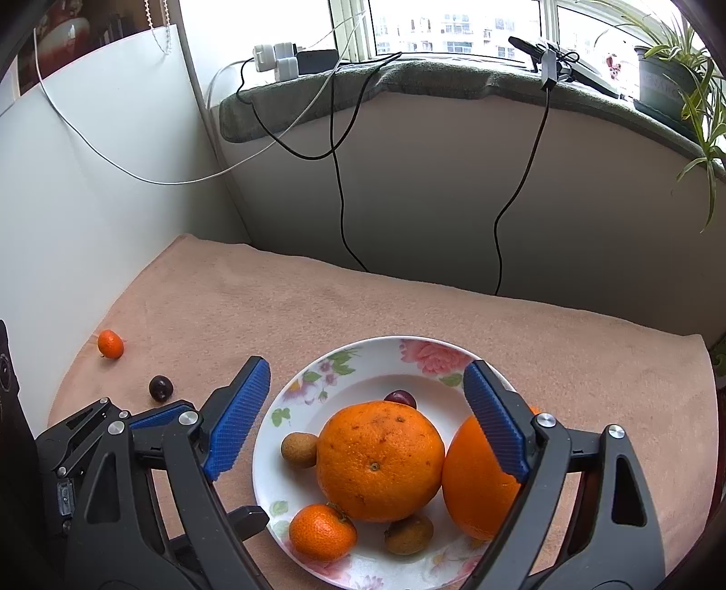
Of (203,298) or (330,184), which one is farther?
(330,184)

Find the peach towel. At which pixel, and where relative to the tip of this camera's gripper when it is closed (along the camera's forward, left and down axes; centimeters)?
(408, 309), offset (12.3, -3.9, -1.6)

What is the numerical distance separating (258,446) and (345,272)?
0.639 ft

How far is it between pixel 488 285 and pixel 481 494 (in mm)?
358

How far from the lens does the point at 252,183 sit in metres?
0.454

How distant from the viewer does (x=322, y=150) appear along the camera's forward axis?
352mm

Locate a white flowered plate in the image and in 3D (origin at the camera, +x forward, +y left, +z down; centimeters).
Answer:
(290, 408), at (17.4, 5.1, 8.4)

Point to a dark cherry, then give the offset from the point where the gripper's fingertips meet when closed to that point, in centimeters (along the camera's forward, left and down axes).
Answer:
(160, 387), offset (7.5, 19.9, 6.2)

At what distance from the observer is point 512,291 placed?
390mm

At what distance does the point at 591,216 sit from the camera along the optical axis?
0.848ft

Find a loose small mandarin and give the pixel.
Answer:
(110, 343)

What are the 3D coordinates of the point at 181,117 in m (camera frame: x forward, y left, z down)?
(0.339, 0.317, -0.292)

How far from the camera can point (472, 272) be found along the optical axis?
39.7 cm

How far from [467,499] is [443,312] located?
0.560ft

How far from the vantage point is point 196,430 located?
2.48 inches

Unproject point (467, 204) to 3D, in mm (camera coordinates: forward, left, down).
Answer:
(327, -129, -103)

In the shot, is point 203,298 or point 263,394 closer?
point 263,394

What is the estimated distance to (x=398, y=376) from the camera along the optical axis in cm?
19.1

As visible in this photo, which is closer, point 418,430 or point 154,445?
point 154,445

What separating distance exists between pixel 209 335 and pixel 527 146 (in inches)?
15.89

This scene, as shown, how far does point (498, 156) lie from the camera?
0.882 ft
